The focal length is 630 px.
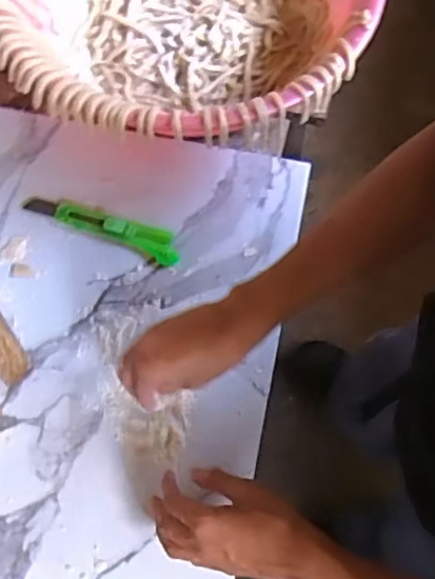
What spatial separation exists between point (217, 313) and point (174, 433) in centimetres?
15.9

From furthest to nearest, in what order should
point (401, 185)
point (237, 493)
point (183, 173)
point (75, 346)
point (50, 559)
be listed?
point (183, 173) > point (75, 346) > point (50, 559) > point (237, 493) > point (401, 185)

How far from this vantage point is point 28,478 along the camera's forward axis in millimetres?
615

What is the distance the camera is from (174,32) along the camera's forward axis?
0.80 meters

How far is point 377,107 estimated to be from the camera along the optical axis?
188.3 centimetres

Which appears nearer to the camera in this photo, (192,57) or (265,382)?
(265,382)

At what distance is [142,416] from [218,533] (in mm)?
166

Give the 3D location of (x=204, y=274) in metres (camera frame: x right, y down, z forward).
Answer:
(-0.013, -0.016, 0.682)

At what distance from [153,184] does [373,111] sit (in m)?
1.33

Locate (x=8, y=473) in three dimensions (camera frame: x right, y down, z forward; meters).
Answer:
(-0.200, 0.178, 0.617)

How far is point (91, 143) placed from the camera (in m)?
0.75

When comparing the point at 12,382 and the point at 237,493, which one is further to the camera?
the point at 12,382

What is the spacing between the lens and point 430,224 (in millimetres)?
482

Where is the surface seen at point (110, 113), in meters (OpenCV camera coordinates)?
(-0.104, -0.172, 0.643)

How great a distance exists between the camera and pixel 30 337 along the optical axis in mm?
668

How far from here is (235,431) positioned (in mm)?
624

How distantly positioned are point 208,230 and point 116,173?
0.13 m

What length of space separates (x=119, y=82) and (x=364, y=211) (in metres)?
0.41

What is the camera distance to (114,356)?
0.66 meters

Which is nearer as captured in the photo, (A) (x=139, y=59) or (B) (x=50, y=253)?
(B) (x=50, y=253)

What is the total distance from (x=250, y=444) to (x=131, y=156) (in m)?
0.36

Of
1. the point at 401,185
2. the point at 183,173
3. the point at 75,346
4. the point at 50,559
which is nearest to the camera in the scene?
the point at 401,185

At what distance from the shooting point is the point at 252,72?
2.542 ft
